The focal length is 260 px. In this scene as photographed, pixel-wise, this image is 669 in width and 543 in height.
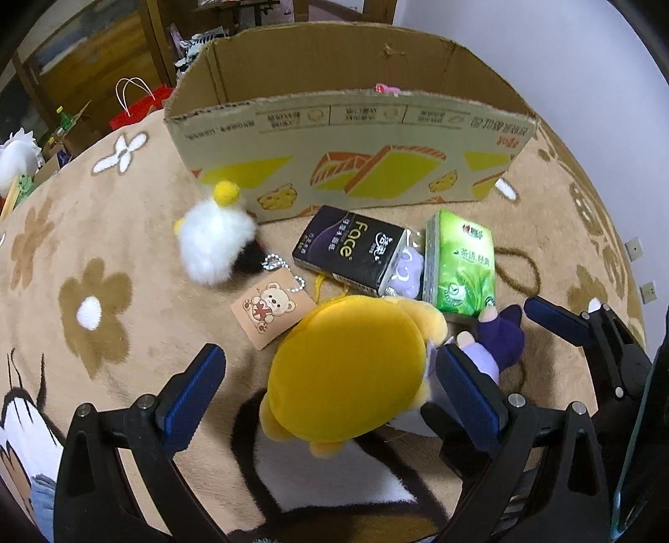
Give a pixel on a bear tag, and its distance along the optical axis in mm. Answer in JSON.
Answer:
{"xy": [271, 313], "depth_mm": 165}

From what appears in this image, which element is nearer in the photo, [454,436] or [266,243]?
[454,436]

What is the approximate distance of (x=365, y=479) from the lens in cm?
13.2

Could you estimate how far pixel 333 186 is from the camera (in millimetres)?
165

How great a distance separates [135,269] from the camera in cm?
17.3

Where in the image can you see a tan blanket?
[104, 234]

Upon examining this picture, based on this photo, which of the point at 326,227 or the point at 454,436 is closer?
the point at 454,436

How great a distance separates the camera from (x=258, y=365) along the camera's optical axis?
6.10 inches

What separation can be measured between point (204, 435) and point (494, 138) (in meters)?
0.280

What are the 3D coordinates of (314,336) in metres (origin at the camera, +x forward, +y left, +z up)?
(0.131, 0.009, -0.033)

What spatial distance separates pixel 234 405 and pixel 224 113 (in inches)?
6.58

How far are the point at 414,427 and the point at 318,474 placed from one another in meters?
0.073

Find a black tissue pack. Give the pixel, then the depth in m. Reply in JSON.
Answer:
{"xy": [351, 251], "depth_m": 0.155}

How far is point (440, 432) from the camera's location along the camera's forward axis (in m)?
0.093

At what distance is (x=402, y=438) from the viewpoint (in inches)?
5.65

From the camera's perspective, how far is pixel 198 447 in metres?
0.130

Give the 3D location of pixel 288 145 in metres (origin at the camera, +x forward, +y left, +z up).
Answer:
(0.123, 0.022, 0.067)

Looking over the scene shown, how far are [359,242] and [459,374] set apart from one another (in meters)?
0.098

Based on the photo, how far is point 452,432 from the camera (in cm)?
8.8

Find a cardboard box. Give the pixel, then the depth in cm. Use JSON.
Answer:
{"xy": [351, 167], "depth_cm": 15.0}

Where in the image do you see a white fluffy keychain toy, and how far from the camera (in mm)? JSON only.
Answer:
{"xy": [213, 247], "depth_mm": 135}
